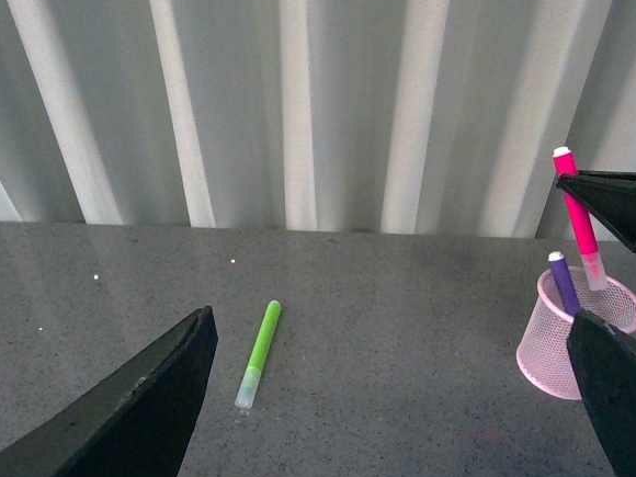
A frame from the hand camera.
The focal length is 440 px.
**Which side of the fingers is the pink pen on, and how far over (meters)?**
right by 0.158

**how far is the pink pen in front of gripper along the direction its pointing
Give it in meters. Just the number.**
0.242

